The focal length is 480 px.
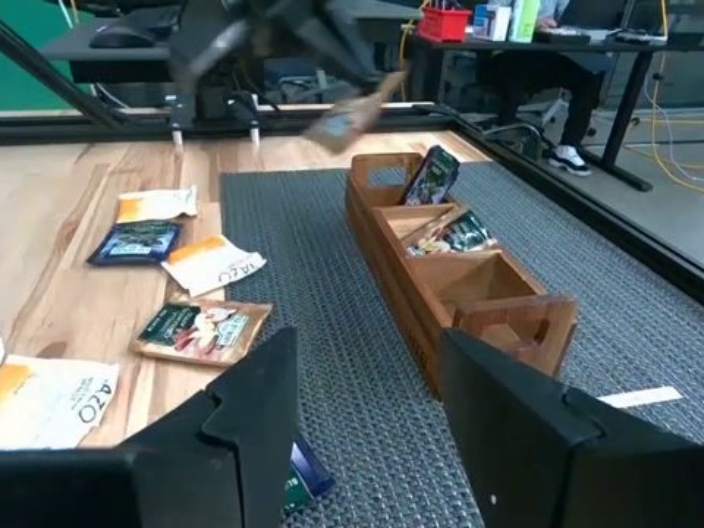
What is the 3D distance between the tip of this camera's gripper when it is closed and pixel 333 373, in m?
0.191

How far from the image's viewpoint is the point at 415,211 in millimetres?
391

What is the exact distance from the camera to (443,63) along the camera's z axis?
99.94 inches

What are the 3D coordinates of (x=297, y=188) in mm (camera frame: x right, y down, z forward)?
(-63, -85, 533)

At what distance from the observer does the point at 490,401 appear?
0.263 feet

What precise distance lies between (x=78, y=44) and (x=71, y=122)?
1.242 ft

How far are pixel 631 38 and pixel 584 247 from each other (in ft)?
8.422

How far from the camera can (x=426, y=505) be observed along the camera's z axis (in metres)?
0.223

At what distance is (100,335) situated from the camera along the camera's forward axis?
1.010 feet

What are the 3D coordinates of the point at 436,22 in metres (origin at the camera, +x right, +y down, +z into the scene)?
(0.390, -1.125, 2.225)

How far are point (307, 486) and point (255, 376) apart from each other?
0.556 ft

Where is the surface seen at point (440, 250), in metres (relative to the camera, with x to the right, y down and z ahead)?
(0.065, -0.010, 0.357)

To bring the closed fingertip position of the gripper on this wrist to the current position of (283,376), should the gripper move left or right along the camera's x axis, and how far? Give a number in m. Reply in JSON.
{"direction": "left", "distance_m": 0.017}

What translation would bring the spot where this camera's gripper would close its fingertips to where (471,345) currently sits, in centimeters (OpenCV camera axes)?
(1.8, -0.3, -1.5)

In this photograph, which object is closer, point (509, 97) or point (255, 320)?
point (255, 320)

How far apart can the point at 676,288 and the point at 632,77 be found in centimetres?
298.1

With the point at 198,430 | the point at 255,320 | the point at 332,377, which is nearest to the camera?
the point at 198,430

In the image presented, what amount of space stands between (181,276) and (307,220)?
143mm

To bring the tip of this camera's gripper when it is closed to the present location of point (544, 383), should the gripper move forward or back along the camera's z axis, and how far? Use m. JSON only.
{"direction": "back", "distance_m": 0.033}

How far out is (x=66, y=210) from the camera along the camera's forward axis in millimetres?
461

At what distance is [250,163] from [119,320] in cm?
32.0

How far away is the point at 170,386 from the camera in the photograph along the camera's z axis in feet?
0.902

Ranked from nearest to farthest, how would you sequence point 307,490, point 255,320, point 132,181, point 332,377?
point 307,490
point 332,377
point 255,320
point 132,181

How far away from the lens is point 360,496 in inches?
8.83

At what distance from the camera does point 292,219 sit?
0.469 meters

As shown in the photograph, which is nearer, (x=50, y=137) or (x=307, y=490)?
(x=307, y=490)
